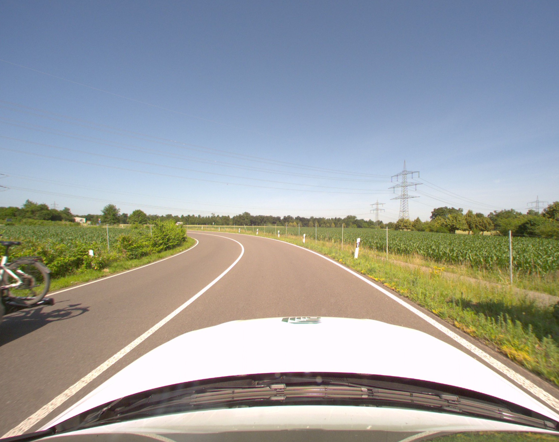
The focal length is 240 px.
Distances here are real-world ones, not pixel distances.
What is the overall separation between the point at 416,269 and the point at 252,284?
211 inches

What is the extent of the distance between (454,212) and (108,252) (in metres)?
81.1

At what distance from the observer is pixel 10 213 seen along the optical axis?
84.8 metres

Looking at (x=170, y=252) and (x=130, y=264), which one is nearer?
(x=130, y=264)

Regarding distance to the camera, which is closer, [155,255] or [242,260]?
[242,260]

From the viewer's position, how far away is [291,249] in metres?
16.0

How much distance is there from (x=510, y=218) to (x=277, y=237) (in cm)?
4309

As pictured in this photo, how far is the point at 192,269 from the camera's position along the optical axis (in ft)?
32.5

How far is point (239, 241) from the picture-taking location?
1107 inches

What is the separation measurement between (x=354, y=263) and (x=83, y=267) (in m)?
7.69

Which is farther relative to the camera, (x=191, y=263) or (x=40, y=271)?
(x=191, y=263)

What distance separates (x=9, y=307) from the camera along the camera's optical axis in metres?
3.71

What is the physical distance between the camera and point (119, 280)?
27.5 ft

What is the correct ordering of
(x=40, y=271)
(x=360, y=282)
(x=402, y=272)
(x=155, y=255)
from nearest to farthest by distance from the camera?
1. (x=40, y=271)
2. (x=360, y=282)
3. (x=402, y=272)
4. (x=155, y=255)

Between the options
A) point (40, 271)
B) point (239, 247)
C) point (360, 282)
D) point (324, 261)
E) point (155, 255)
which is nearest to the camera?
point (40, 271)

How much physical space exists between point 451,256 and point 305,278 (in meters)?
11.2

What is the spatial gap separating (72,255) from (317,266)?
6872 millimetres

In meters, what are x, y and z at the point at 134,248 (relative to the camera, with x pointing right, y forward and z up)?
(-8.11, 14.19, -1.55)

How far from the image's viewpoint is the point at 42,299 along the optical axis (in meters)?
4.16

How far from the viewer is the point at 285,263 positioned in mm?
10193

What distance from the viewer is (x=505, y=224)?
3899 cm

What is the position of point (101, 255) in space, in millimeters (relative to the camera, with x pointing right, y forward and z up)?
(-7425, 10687, -1452)

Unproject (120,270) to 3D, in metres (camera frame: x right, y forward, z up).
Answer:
(-6.47, 10.35, -1.99)
